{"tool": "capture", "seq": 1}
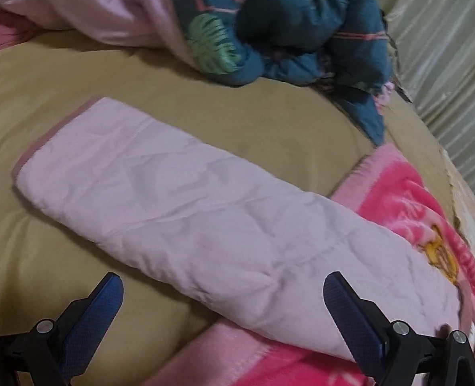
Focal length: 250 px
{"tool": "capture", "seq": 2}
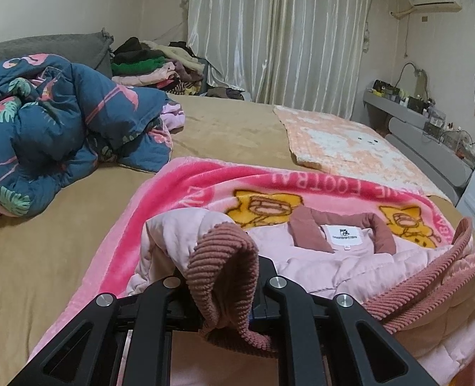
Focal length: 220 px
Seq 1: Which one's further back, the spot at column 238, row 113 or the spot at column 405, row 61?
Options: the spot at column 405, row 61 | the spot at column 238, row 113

the spot at column 405, row 61

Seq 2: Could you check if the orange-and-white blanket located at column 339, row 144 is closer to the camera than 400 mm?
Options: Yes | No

No

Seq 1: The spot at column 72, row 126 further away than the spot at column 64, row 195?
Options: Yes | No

Yes

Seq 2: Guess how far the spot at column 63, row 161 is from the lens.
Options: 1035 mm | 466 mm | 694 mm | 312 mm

466 mm

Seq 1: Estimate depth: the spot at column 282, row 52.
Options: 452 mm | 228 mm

452 mm

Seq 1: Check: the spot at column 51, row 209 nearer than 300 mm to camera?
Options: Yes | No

Yes

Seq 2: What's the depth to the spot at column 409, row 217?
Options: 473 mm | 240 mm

473 mm

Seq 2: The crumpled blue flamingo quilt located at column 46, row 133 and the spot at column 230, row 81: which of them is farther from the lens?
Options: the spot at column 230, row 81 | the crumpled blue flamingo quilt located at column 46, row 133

the spot at column 230, row 81

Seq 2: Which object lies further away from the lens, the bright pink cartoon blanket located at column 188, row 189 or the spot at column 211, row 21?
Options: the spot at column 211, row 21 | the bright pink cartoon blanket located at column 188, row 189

the spot at column 211, row 21

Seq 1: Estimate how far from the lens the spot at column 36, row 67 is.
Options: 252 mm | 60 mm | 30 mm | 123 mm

252 mm

